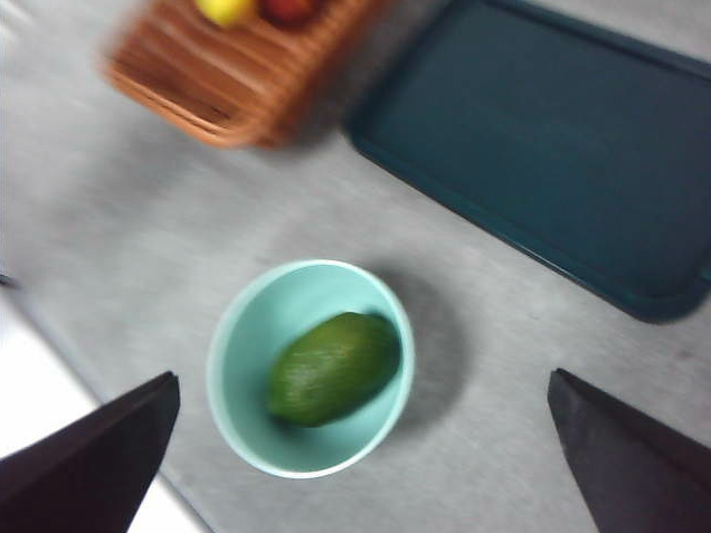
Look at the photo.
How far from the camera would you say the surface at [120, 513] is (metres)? ~0.100 metres
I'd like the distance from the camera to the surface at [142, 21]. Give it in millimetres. ~423 millimetres
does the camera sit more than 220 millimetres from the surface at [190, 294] yes
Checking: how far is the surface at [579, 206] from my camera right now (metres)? ~0.313 metres
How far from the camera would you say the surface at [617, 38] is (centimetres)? ~33.8 centimetres
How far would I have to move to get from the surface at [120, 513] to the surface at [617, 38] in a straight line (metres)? ~0.384 metres
